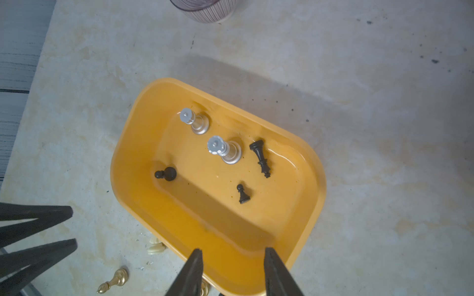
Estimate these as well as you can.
How far in front of the end effector tip, along its axis, is the small black pawn at column 168, row 174 (centimeters)? Round it. 15 cm.
Which direction and how far sideways to align the fingertips with the small black pawn at column 168, row 174 (centimeters)? Round it. 10 cm left.
